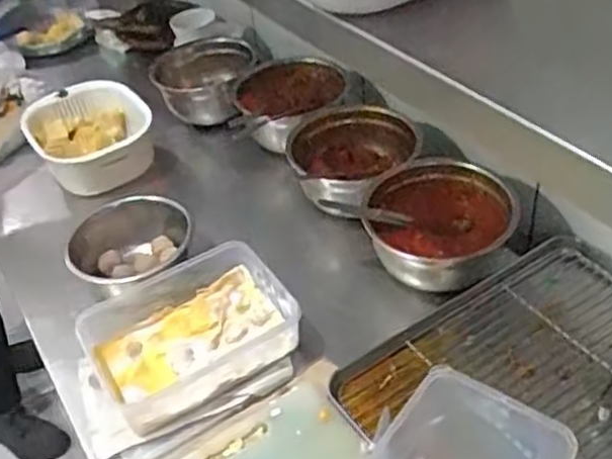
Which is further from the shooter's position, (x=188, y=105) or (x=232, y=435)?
(x=188, y=105)

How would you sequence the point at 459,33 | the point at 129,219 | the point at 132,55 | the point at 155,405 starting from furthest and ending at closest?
1. the point at 132,55
2. the point at 129,219
3. the point at 155,405
4. the point at 459,33

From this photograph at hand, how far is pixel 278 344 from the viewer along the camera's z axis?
0.849 metres

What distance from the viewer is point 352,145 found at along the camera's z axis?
1152 mm

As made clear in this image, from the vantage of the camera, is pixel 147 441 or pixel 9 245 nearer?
pixel 147 441

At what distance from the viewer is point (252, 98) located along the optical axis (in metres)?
1.234

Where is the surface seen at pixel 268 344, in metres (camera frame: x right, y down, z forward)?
(-0.044, 0.134, 0.835)

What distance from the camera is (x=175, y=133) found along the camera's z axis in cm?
124.8

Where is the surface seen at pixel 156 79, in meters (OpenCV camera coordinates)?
(-0.247, -0.248, 1.176)

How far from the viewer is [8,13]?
1.747m

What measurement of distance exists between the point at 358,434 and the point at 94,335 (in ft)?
1.160

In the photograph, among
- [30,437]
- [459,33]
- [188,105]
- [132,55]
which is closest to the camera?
[459,33]

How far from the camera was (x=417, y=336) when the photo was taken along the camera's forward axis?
868 millimetres

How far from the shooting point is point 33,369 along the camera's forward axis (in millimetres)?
1936

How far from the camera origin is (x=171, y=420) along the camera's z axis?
817mm

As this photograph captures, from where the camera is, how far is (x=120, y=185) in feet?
3.890

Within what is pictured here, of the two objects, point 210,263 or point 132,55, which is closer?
point 210,263

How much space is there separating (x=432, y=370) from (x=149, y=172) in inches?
24.41

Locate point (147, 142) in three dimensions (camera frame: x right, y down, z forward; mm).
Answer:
(-254, -140, 1139)

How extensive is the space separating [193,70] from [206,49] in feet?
0.169

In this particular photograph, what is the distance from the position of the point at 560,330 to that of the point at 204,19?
37.26 inches

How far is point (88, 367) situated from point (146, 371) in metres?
0.069

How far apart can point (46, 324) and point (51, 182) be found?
0.963 feet
